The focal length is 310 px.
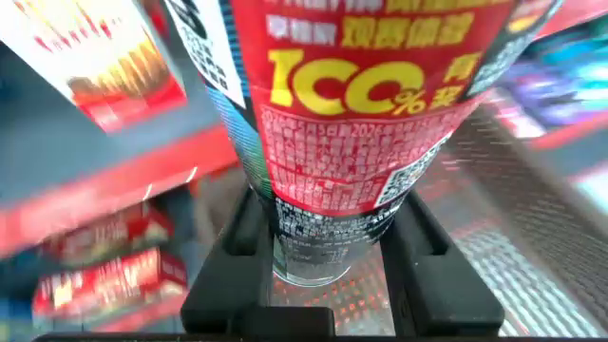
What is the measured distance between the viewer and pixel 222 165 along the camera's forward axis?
0.34m

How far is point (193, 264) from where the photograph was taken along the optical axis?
0.71m

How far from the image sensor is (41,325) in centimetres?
62.1

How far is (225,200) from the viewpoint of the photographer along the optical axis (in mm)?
362

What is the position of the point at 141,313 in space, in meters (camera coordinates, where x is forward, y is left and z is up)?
(0.652, 0.342, -0.304)

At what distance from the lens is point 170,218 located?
0.73 metres

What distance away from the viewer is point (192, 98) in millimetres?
382

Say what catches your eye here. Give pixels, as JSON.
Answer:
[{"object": "can", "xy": [332, 142]}, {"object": "red-and-white box", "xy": [95, 57]}, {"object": "tray", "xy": [532, 190]}]

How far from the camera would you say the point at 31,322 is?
0.62 metres

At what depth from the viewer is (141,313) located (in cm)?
65.2
